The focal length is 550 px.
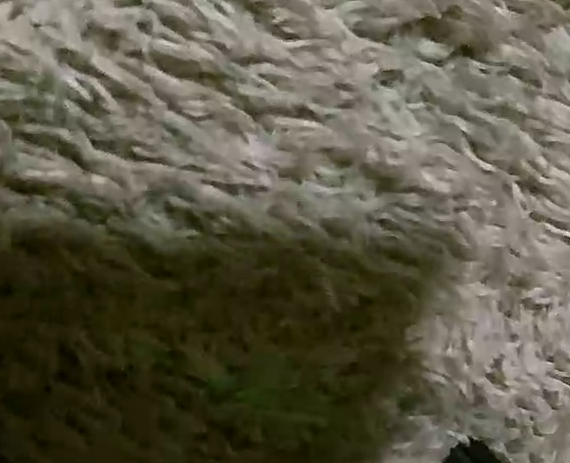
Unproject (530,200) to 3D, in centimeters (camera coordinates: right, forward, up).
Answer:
(4.6, 9.5, 0.6)

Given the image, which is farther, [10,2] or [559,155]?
[559,155]

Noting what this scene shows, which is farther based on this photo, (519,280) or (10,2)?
(519,280)

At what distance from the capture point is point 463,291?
0.093 m

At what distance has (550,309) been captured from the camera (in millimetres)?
97

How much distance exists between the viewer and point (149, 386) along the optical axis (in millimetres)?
84

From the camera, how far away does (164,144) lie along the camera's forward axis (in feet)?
0.268

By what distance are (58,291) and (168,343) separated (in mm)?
20

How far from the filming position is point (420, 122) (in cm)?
9.0

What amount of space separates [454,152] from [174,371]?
0.197 feet

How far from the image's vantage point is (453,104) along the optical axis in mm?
91

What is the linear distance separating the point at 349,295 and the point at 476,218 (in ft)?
0.089

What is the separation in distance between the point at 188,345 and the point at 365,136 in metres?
0.044

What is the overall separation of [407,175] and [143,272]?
4.6 centimetres

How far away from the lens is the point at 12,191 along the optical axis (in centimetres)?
7.8

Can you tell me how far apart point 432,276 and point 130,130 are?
2.18 inches

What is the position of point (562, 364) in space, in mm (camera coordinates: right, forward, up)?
(57, 98, -25)

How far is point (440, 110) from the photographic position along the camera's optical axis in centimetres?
9.1

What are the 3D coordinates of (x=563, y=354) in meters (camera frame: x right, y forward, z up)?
(0.057, 0.098, -0.023)

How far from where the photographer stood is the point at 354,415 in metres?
0.091
